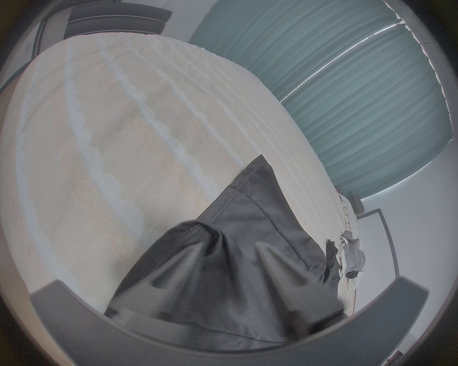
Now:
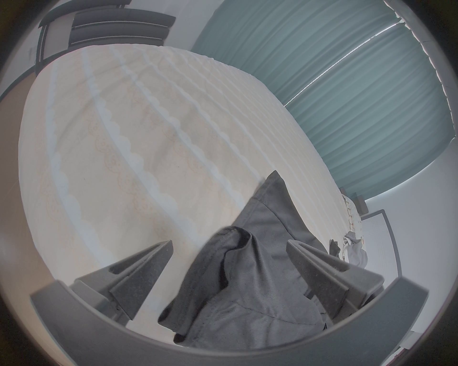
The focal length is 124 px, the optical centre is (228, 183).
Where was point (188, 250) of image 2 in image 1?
[128, 248]
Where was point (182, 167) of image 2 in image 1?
[136, 143]
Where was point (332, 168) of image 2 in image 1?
[328, 166]
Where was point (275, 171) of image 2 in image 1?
[260, 156]
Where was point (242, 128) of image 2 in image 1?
[225, 111]
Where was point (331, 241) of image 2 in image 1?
[328, 241]
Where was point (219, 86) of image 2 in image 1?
[205, 71]
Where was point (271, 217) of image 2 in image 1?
[255, 212]
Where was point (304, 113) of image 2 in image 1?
[301, 108]
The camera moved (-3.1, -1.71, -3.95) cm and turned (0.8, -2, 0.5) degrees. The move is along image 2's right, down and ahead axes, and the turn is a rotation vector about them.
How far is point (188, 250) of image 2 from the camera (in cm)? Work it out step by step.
In image 1: (128, 248)
Lens distortion: too large to triangulate
Estimated depth ≈ 11.2 cm
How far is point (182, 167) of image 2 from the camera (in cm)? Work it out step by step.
In image 1: (136, 143)
Lens distortion: too large to triangulate
Estimated depth ≈ 14.5 cm
